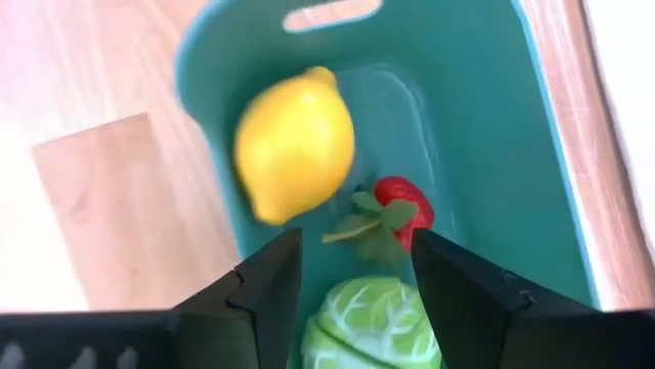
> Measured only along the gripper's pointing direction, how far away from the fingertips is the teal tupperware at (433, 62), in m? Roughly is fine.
Approximately 0.05 m
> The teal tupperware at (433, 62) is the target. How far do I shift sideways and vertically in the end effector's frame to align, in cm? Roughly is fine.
Right by 3 cm, up by 6 cm
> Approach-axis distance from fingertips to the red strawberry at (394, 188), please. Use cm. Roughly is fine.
Approximately 3 cm
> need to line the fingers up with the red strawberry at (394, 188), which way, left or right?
Right
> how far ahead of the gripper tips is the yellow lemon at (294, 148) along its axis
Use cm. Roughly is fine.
Approximately 1 cm
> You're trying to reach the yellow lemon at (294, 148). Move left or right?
Left
